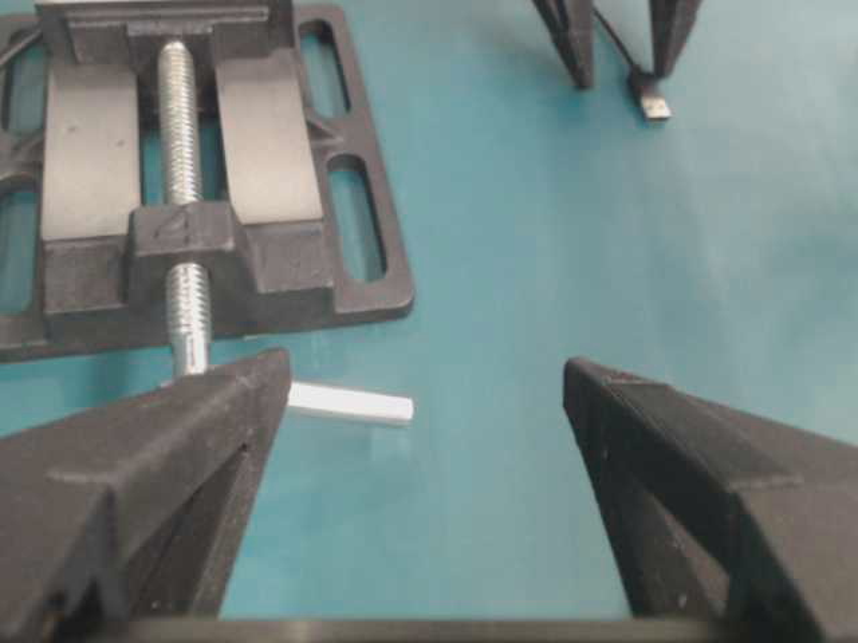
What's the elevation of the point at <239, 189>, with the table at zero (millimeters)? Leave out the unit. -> 28
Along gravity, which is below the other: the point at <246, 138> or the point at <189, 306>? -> point at <246, 138>
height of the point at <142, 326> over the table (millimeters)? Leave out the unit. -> 16
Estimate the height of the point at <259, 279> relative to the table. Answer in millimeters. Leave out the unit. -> 27
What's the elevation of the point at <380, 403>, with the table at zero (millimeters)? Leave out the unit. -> 28
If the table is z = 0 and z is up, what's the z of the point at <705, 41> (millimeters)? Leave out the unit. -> 0
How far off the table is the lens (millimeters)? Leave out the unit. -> 284
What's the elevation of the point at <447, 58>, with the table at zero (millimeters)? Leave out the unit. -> 0
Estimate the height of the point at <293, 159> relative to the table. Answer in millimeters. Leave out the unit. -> 26
